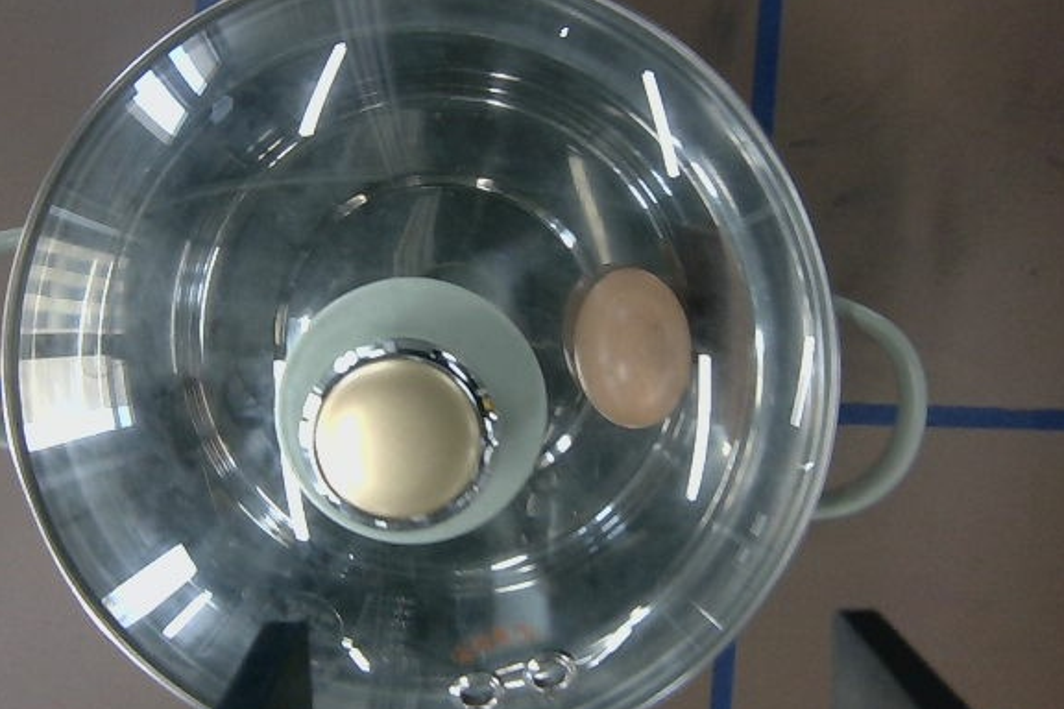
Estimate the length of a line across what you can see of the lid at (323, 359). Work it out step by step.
Real size ≈ 23.3 cm
Edge pixels: (4, 359), (835, 359)
Size in the image = 835 - 4 = 831 px
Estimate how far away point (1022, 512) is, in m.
0.38
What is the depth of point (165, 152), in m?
0.26
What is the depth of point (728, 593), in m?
0.26
